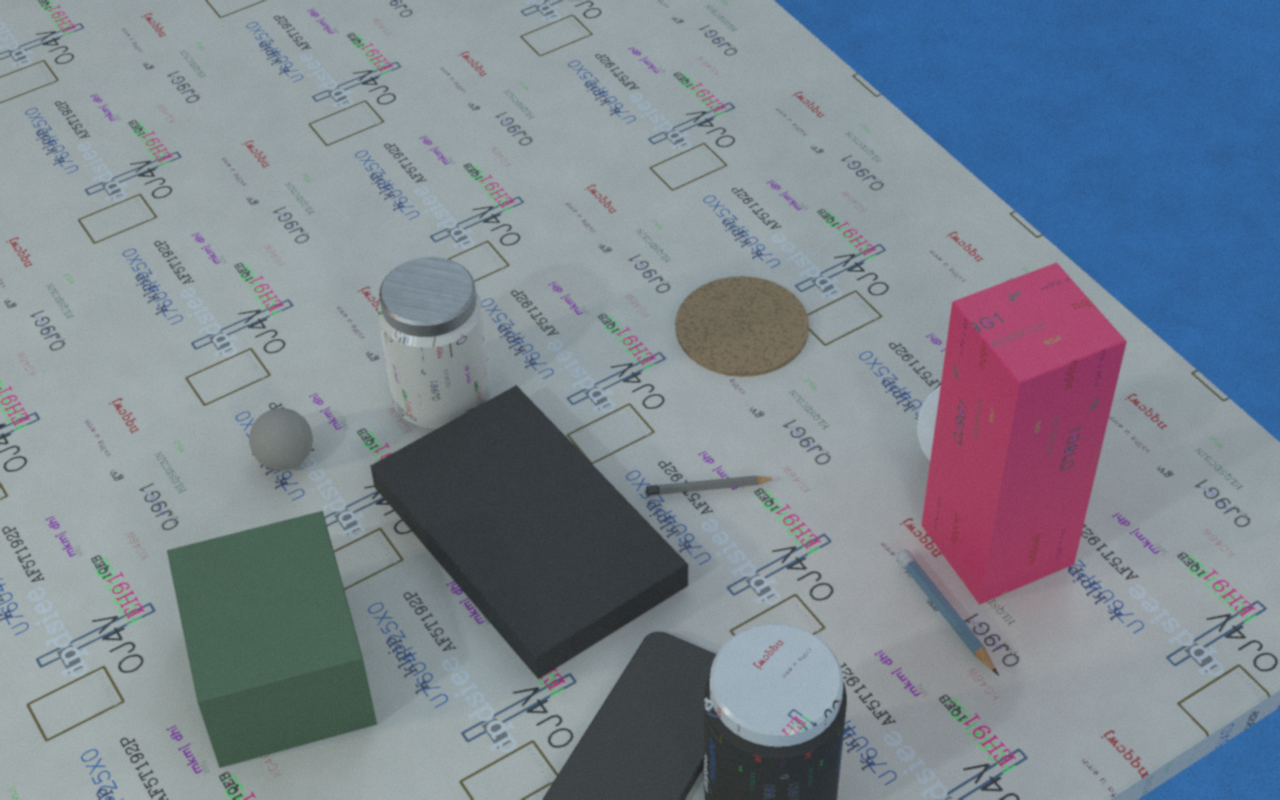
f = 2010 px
I'd like to know the distance between the spot at (45, 599) and the box near (1019, 429). Roughly is fine.
Answer:
The spot at (45, 599) and the box near (1019, 429) sit about 2 feet from each other.
Which object, the ball near (280, 439) or the spot at (437, 204), has more distance to the camera?
Answer:
Comparing the spot at (437, 204) and the ball near (280, 439), the more distant object is the spot at (437, 204).
quick q: the jar near (433, 341) under 2 feet from the cam?
Answer:
nope
Depth of the box near (1019, 429) from the viewer? Roughly is fine.
Answer:
The box near (1019, 429) sits 4 feet from the camera.
Looking at this photo, what's the depth of the spot at (832, 550)? Roughly is fine.
Answer:
The spot at (832, 550) is at a depth of 4 feet.
In this picture, how far from the camera is the spot at (1132, 577)? Roughly is fine.
Answer:
Along the camera's viewing axis, the spot at (1132, 577) is 4 feet out.
